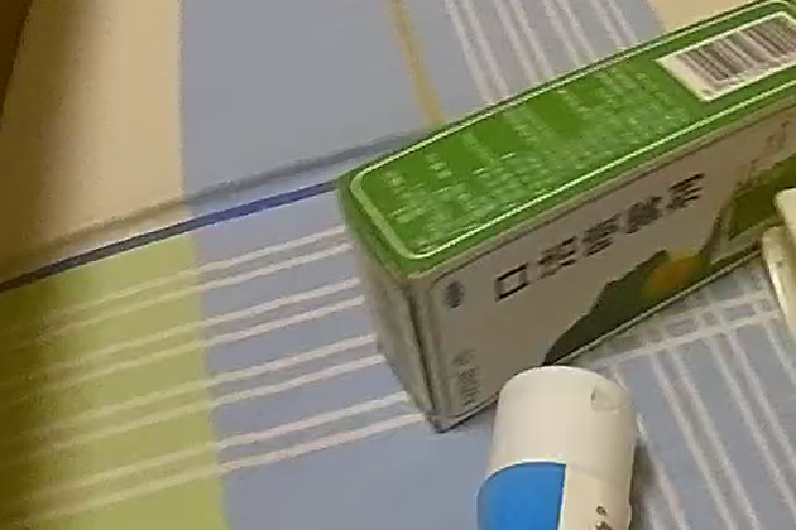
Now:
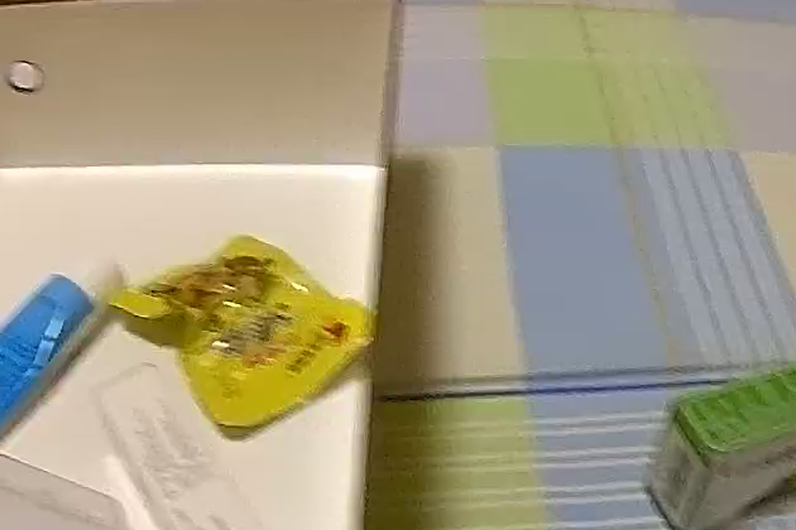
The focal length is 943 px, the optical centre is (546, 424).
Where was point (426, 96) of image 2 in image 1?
out of view
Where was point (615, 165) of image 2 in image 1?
out of view
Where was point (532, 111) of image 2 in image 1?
out of view
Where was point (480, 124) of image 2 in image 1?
out of view
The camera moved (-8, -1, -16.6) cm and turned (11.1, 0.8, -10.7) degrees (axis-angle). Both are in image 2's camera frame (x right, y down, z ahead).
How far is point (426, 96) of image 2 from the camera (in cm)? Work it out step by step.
Same point in image 1: out of view, so can't triangulate
Depth ≈ 52.2 cm
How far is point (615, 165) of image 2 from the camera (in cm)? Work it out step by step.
Same point in image 1: out of view, so can't triangulate
Depth ≈ 50.4 cm
